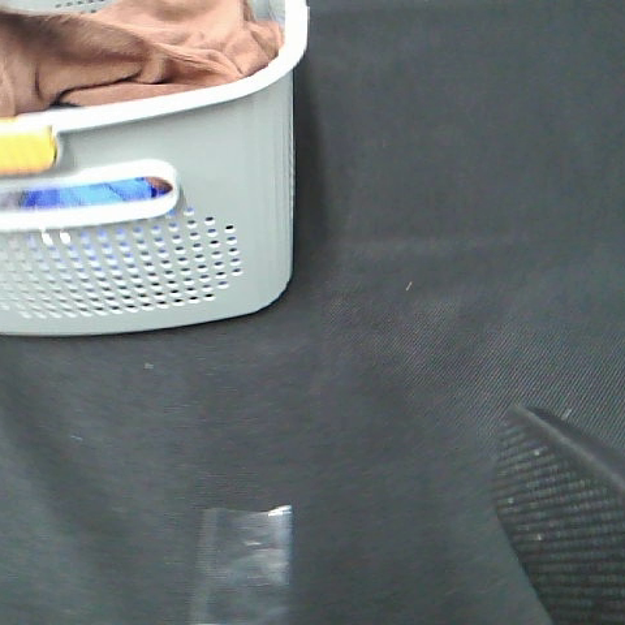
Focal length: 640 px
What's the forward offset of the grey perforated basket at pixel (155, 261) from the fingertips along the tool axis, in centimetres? About 25.5 centimetres
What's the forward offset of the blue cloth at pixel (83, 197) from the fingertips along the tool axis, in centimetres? About 23.8 centimetres
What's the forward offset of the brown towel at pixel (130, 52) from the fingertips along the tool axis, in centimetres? About 40.3 centimetres
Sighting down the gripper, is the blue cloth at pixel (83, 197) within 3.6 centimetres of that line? No
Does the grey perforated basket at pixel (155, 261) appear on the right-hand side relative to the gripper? No
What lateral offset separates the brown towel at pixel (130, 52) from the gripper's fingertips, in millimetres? 78 millimetres to the left
